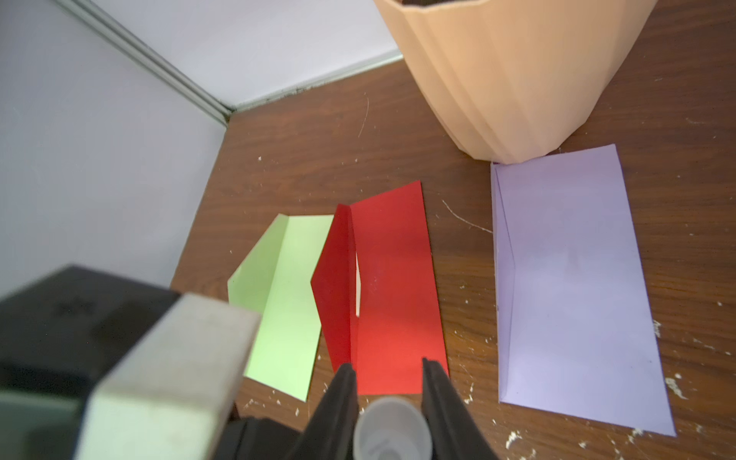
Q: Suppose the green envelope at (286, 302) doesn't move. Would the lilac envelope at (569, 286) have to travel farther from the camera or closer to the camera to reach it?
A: farther
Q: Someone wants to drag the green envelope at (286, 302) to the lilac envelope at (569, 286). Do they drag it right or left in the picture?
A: right
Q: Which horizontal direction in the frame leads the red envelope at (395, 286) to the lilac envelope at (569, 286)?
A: right
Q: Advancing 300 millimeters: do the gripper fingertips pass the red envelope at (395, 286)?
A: Yes.
